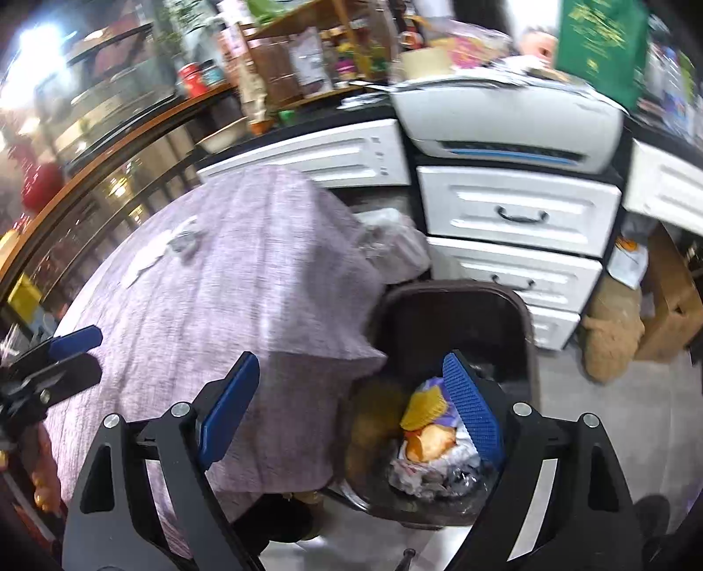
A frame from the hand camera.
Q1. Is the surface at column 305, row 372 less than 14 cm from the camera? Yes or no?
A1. No.

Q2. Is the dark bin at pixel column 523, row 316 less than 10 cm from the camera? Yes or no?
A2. No.

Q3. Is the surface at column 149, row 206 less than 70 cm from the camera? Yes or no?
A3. No.

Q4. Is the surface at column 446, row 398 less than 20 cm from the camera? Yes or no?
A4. No.

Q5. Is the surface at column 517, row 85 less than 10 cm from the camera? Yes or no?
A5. No.

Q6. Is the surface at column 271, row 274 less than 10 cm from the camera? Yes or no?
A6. No.

